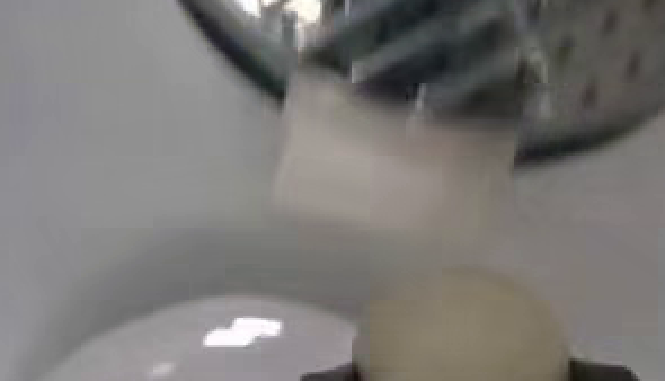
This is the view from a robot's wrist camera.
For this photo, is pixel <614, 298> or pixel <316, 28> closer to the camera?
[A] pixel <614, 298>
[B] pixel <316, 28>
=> B
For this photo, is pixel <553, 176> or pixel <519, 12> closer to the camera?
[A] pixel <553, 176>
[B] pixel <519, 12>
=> B
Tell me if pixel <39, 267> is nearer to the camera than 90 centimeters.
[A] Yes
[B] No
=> A
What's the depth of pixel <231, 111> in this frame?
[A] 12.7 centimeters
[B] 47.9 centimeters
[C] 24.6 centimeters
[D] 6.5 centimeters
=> B
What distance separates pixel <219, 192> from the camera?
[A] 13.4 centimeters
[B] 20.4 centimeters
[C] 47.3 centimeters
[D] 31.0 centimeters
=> C
